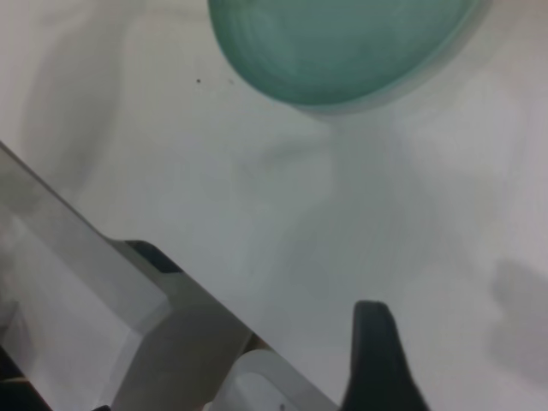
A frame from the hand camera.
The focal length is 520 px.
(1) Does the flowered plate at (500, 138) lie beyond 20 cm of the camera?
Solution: This photo doesn't show any flowered plate.
